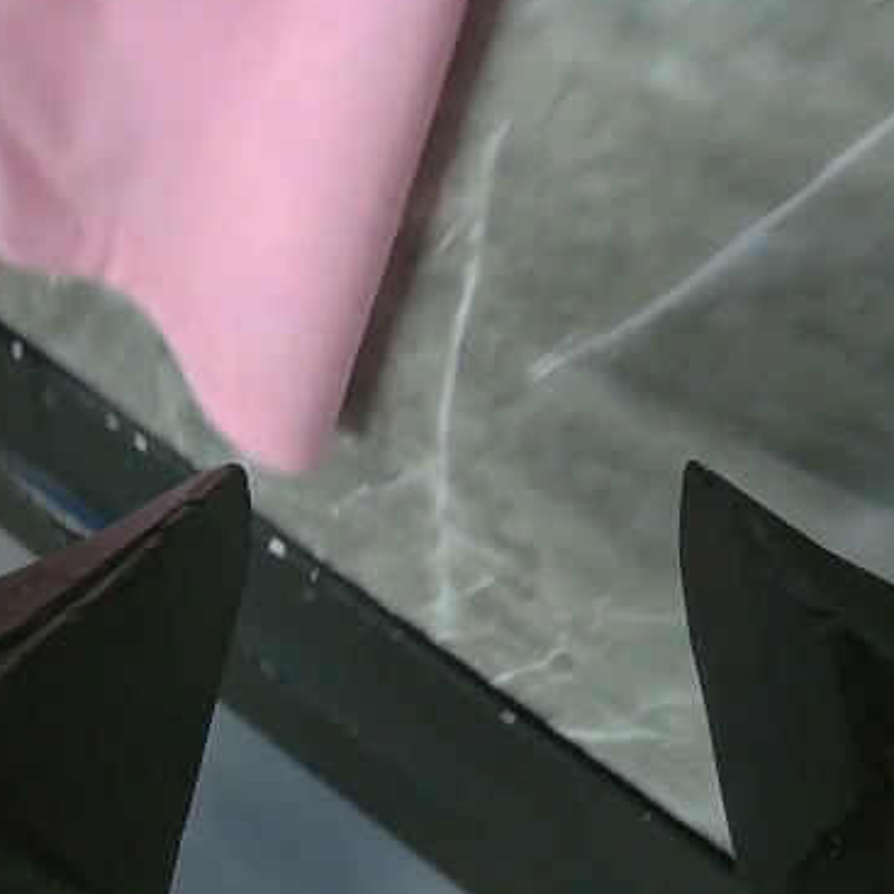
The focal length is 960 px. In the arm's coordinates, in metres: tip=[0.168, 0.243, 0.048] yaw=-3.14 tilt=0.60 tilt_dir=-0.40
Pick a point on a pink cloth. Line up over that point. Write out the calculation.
Pink cloth: pixel (152, 18)
Where the gripper would land: (573, 368)
Offset right in the image ≈ -0.093 m
Offset up in the image ≈ 0.048 m
Image right, in the arm's axes = (cos(yaw), sin(yaw)) = (cos(-3.14), sin(-3.14)) = (-1.000, -0.002)
Image up, in the arm's axes = (-sin(yaw), cos(yaw)) = (0.002, -1.000)
Move = offset right * image right + offset up * image up = -0.093 * (-1.000, -0.002) + 0.048 * (0.002, -1.000) = (0.093, -0.048) m
Goal = tip + move = (0.168, 0.243) + (0.093, -0.048) = (0.261, 0.195) m
Distance to move = sqrt(0.093^2 + (-0.048)^2) = 0.105 m
Lined up to begin with (within 0.02 m)? 0.105 >= 0.02, so no
